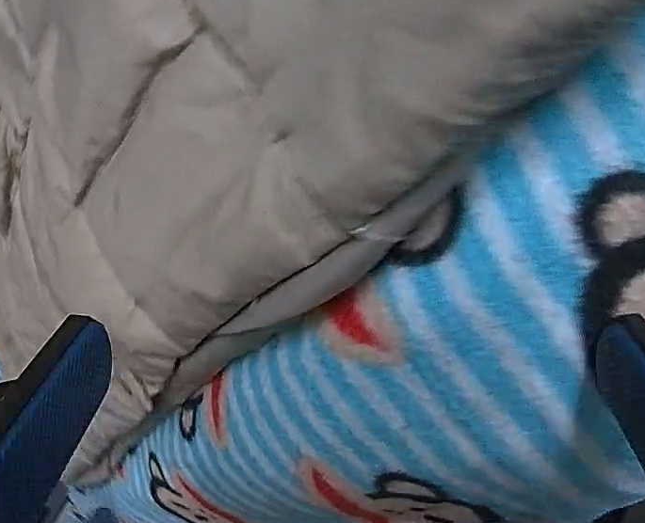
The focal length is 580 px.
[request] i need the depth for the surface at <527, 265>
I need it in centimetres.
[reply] Approx. 11.8 cm.
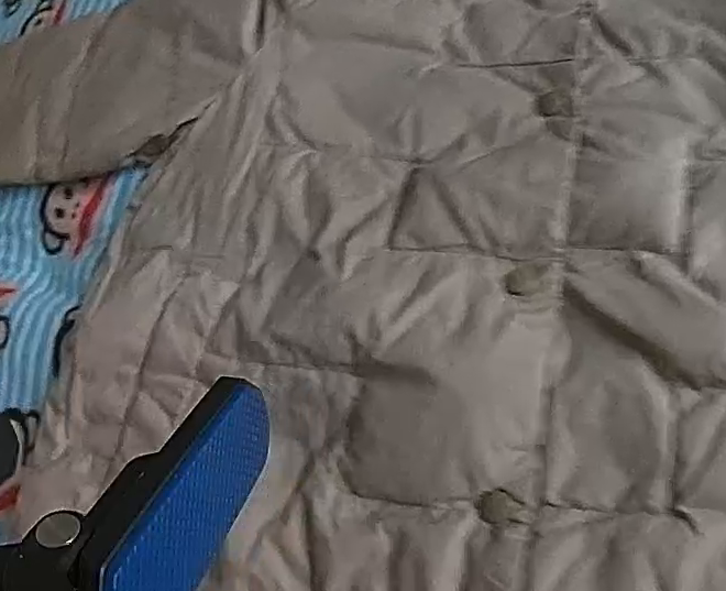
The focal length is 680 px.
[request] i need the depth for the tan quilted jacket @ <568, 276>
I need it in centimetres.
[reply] Approx. 30.5 cm.
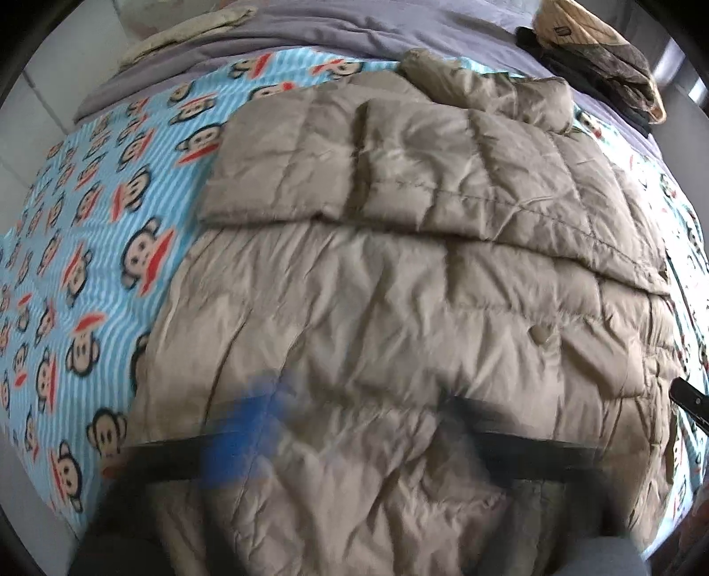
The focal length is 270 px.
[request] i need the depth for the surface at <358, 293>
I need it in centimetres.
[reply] Approx. 16.5 cm.
